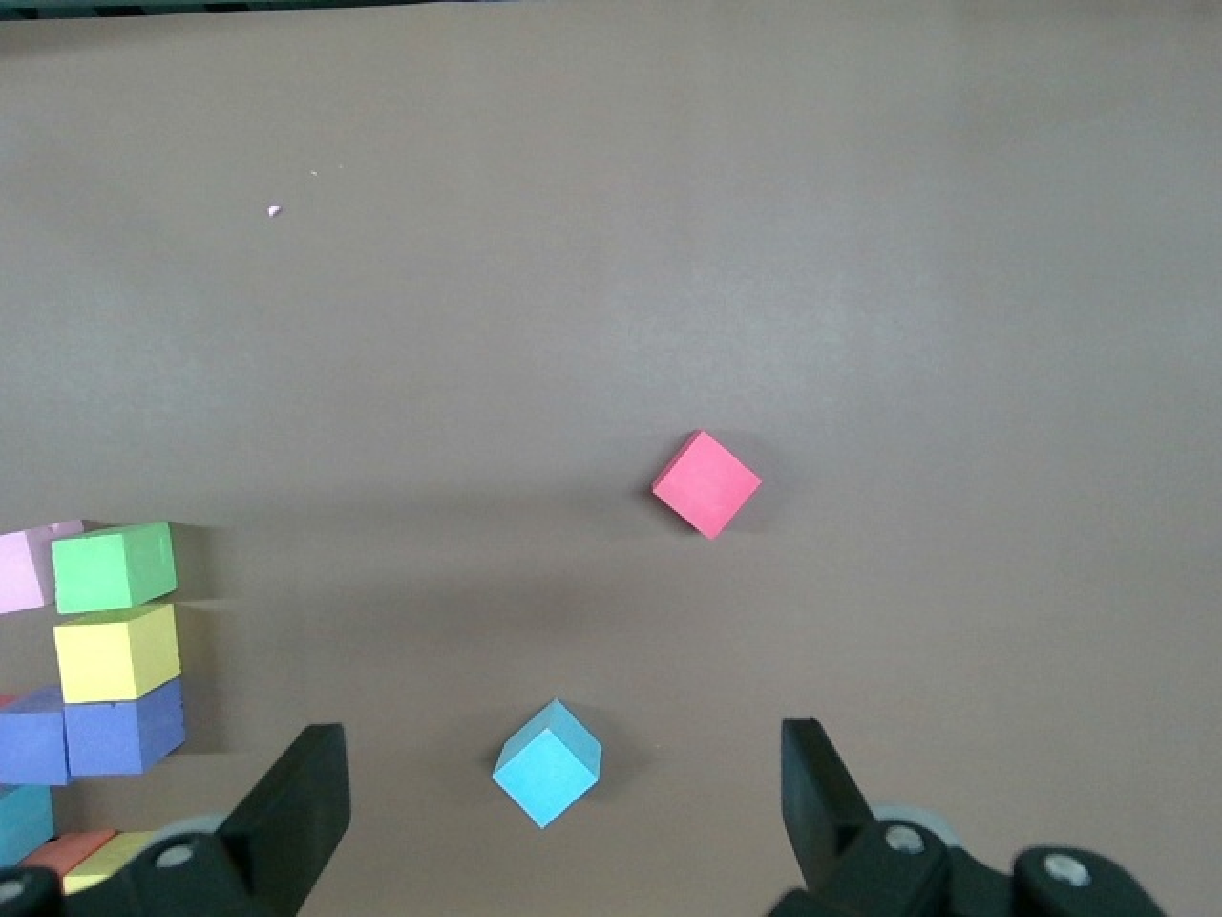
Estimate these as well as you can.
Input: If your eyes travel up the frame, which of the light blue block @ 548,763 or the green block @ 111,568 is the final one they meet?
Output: the green block
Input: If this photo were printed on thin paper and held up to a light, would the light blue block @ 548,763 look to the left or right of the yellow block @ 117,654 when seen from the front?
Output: right
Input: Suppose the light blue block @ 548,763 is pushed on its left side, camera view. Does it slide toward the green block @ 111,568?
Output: no
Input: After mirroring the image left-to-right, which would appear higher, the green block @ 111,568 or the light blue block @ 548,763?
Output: the green block
